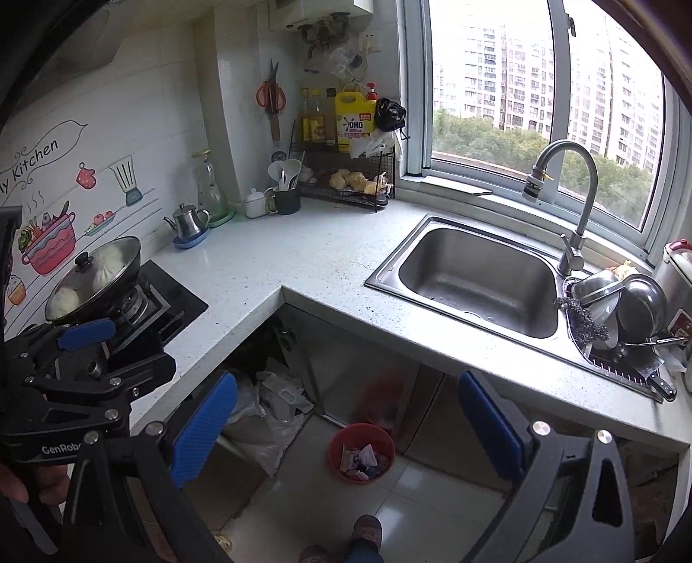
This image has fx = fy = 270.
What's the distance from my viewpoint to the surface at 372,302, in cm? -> 46.1
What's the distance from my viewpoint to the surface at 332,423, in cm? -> 98.6
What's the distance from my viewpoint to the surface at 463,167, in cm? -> 74.7
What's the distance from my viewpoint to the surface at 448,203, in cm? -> 74.9
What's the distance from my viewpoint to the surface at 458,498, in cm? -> 73.3
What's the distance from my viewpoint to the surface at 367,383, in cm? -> 55.2
